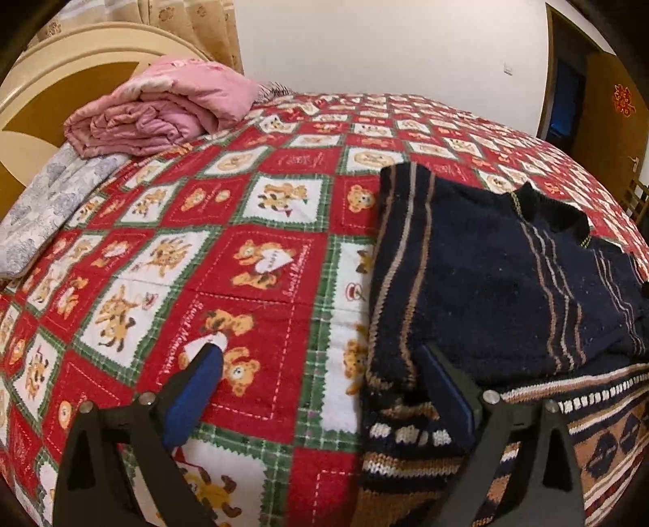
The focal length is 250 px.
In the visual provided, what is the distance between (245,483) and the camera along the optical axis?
0.081 meters

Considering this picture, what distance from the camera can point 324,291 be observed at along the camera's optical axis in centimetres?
16.1

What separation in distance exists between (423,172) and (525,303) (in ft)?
0.445

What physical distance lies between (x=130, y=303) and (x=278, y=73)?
1703 mm

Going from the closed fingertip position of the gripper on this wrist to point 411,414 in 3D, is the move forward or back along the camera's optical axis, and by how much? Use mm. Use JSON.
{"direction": "back", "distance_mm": 39}

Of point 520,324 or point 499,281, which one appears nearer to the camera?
point 520,324

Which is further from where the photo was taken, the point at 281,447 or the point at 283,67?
the point at 283,67

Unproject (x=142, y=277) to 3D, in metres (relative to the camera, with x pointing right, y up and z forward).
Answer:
(-0.147, -0.001, 0.171)

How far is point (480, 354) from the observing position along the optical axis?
98 millimetres

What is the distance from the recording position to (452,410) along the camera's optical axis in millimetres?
69

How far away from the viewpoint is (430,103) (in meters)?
0.787

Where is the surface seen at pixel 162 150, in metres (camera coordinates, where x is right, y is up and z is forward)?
(-0.339, 0.276, 0.413)

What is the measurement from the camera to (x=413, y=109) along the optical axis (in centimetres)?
64.4

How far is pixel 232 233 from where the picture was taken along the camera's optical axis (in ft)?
0.678

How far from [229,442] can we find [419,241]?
0.168 metres

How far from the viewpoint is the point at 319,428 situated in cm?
10.2

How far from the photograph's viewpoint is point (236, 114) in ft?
1.472

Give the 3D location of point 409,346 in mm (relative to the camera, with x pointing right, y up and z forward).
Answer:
(42, -32, 106)

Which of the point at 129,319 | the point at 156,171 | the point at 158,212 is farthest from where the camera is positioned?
the point at 156,171

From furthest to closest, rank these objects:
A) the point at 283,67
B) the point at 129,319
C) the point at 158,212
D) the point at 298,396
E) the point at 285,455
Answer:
the point at 283,67 → the point at 158,212 → the point at 129,319 → the point at 298,396 → the point at 285,455

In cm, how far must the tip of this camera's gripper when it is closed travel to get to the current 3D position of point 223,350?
5.4

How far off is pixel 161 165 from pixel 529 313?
512 mm

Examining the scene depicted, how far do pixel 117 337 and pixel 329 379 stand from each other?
0.148 metres

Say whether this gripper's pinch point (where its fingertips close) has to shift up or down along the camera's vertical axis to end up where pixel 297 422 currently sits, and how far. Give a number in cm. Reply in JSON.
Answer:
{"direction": "down", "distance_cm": 3.6}

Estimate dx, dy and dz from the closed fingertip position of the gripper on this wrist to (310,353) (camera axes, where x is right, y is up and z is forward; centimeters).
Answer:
(-0.4, -0.7, 0.0)

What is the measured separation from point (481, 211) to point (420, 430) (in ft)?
0.620

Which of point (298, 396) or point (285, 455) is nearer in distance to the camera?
point (285, 455)
